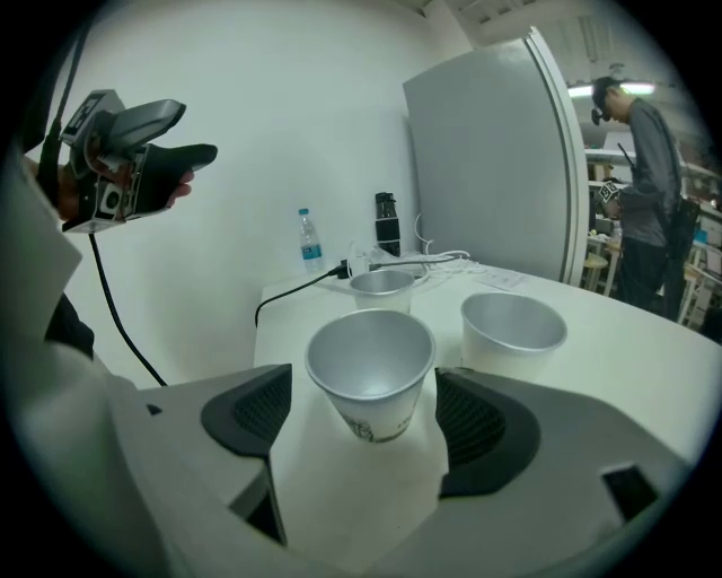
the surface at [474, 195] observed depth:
441 millimetres
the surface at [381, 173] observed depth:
614 millimetres
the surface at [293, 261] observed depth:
562 millimetres
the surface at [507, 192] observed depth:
361 millimetres
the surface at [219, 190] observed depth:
394 millimetres
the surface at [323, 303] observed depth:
355 millimetres
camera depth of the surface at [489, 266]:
413 millimetres
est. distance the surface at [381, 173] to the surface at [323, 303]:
582 millimetres
